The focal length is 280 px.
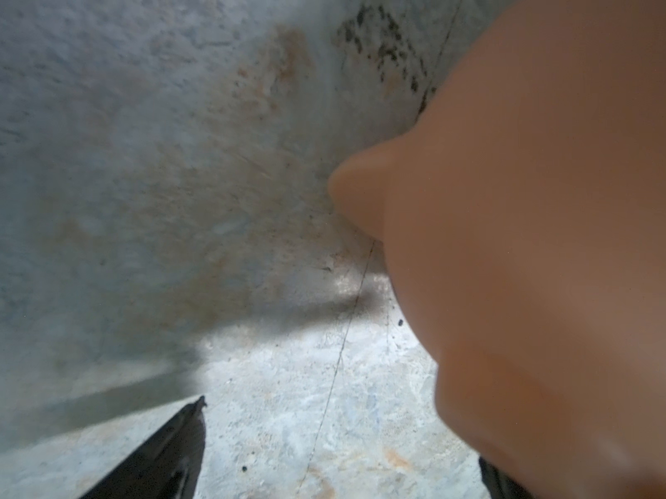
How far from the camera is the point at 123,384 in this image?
9.5 centimetres

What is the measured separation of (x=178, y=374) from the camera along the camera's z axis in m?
0.10

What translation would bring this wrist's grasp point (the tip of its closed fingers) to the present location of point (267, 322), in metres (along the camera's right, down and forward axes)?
(-0.027, -0.027, 0.010)

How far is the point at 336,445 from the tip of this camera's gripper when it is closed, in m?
0.06

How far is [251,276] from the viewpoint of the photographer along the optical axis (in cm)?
9.7

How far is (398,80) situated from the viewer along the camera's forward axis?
92 millimetres

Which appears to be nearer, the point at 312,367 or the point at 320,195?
the point at 320,195

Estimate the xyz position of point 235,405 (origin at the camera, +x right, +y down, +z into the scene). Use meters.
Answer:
(-0.038, 0.058, 0.110)

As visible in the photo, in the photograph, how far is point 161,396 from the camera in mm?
100

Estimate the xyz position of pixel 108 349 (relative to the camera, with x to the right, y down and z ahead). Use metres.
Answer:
(-0.071, 0.030, 0.090)

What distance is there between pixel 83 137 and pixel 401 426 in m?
0.17

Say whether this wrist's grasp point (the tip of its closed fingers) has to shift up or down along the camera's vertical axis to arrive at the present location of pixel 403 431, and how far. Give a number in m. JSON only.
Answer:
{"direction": "down", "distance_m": 0.040}

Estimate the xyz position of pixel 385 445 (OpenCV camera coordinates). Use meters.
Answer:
(0.028, 0.098, 0.147)

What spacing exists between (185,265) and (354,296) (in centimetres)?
6.1

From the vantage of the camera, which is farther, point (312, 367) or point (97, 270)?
point (312, 367)

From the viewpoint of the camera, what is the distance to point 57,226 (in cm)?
7.7

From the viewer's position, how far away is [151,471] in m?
0.07

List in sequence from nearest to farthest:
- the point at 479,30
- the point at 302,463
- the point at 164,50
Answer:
the point at 164,50 → the point at 479,30 → the point at 302,463

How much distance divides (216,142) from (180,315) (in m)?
0.05

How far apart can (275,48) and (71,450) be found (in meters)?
0.14

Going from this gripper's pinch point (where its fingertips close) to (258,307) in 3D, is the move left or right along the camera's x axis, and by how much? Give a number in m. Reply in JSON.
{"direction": "left", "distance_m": 0.029}

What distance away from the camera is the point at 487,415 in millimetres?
56

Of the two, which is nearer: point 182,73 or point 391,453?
point 182,73

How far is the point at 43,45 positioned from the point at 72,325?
2.71 inches

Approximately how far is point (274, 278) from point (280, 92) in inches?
2.19

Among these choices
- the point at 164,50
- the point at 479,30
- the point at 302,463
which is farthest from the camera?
the point at 302,463

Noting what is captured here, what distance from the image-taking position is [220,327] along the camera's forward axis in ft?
0.33
